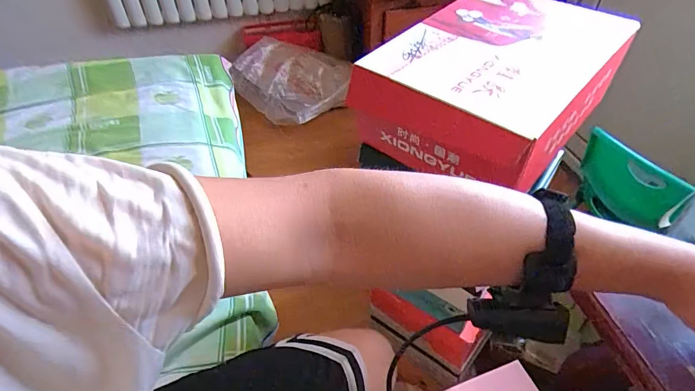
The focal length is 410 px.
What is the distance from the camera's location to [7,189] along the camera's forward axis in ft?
0.607

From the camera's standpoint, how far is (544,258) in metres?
0.278

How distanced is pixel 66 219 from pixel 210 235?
66 millimetres

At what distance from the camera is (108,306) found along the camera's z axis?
8.28 inches

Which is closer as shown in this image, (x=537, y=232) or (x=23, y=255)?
(x=23, y=255)

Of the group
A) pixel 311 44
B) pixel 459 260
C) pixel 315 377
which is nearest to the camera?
pixel 459 260

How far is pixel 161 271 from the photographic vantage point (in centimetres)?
21.7

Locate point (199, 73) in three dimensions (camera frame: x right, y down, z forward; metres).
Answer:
(-0.420, -0.347, 1.173)

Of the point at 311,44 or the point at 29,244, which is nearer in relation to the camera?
the point at 29,244

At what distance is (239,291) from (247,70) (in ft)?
5.155

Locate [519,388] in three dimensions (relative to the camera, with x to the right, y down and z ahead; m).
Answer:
(0.327, 0.366, 0.783)

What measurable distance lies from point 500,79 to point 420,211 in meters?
0.278

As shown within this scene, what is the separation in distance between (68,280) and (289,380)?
13.89 inches

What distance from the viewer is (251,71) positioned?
5.531 ft

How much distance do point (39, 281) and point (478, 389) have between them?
2.591ft

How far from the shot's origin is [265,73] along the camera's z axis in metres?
1.718

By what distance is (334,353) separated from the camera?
50.0cm

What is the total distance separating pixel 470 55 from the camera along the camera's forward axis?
49.5 centimetres

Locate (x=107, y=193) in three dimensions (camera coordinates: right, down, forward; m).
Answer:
(-0.122, -0.001, 0.210)

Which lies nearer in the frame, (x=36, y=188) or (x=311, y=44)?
(x=36, y=188)

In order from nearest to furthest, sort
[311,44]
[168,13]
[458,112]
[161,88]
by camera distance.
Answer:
[458,112] → [161,88] → [168,13] → [311,44]

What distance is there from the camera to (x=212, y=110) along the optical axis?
1.110m

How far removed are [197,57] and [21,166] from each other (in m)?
1.137
